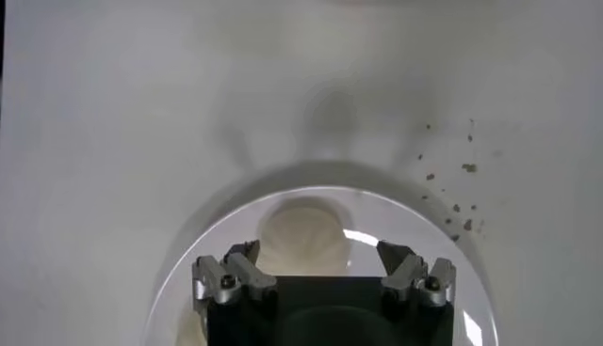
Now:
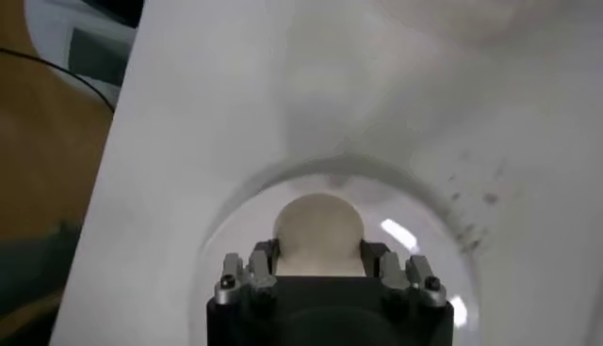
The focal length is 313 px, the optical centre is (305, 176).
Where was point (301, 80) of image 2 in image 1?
[219, 93]
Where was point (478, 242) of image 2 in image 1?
[471, 220]
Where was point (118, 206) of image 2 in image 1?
[36, 301]
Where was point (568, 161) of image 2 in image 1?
[540, 104]
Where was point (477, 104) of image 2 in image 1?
[424, 69]
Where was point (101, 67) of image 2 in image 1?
hidden
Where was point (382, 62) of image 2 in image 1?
[306, 49]
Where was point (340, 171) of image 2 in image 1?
[292, 185]
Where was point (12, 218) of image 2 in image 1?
out of view
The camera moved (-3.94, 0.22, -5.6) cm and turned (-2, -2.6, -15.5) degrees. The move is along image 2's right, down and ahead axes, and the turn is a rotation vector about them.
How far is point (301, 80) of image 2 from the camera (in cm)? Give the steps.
Same point in image 1: (219, 93)
Lens distortion: small
Without the rotation = (219, 93) rotated by (2, 2.6, 15.5) degrees = (260, 64)
Parallax in x = 260 − 301 = -41 px
Pixels from centre = 260 − 305 = -45 px
Depth = (focal length × move right − pixels from centre × move ahead) / parallax = (313 × (-3.94) − (-45) × (-5.6)) / (-41) = (-1233.22 − 252) / (-41) = -1485.22 / (-41) = 36.2 cm
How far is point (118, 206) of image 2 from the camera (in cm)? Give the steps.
Same point in image 1: (36, 301)
Lens distortion: small
Without the rotation = (36, 301) rotated by (2, 2.6, 15.5) degrees = (41, 214)
Parallax in x = 41 − 118 = -77 px
Pixels from centre = 41 − 305 = -264 px
Depth = (focal length × move right − pixels from centre × move ahead) / parallax = (313 × (-3.94) − (-264) × (-5.6)) / (-77) = (-1233.22 − 1478.4) / (-77) = -2711.62 / (-77) = 35.2 cm
